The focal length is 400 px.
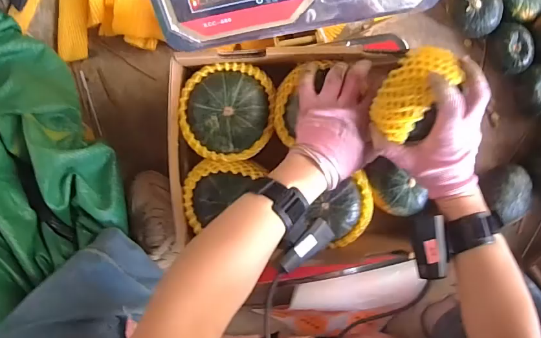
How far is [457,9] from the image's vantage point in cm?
53.6

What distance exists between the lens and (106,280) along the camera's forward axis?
1.531 ft

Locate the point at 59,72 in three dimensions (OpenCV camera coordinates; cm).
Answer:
(-35.6, -14.3, 58.0)

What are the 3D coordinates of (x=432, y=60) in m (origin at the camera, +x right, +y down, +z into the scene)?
(0.161, -0.105, 0.360)

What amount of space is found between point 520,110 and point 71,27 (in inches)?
32.03

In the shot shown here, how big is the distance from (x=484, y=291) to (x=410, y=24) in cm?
45.1

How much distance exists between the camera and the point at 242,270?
13.79 inches

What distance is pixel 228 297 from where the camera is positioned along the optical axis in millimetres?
334

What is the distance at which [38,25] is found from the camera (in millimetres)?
621

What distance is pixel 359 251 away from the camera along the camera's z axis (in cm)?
49.2

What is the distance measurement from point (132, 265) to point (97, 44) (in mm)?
382

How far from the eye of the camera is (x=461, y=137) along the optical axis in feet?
1.177

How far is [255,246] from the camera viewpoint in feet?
1.174

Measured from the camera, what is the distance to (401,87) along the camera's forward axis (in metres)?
0.365

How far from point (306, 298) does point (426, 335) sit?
209mm

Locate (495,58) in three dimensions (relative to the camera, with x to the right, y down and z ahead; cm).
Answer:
(37.8, -17.5, 57.1)
